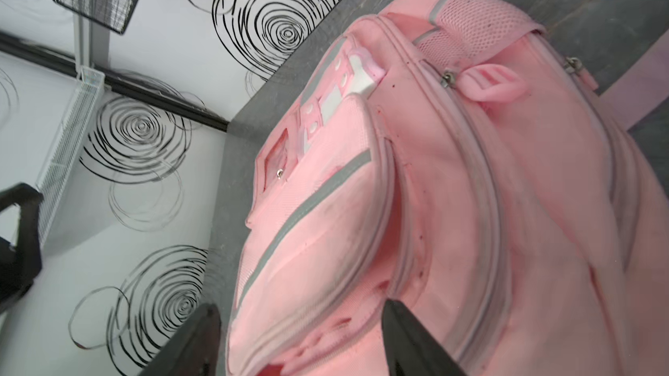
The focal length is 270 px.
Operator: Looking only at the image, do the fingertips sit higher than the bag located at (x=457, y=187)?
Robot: no
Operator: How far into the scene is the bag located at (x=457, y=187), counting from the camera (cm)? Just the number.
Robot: 14.1
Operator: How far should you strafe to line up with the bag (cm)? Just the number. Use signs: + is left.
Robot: -8.6
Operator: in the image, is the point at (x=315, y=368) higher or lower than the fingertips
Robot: lower
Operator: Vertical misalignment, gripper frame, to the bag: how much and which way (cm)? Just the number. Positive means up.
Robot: 1.3
